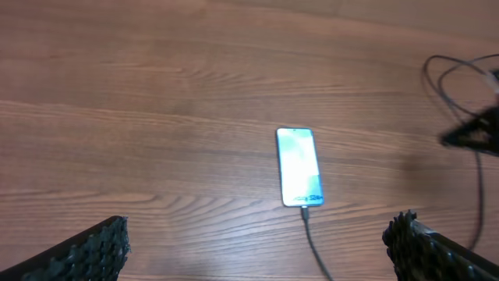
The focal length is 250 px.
[request] What's the distance to the phone from the camera position?
[reply] 48.5 cm.
[request] Is the phone's width under 4 cm? Yes or no?
[reply] No.
[request] The phone — real length?
[reply] 15.4 cm.
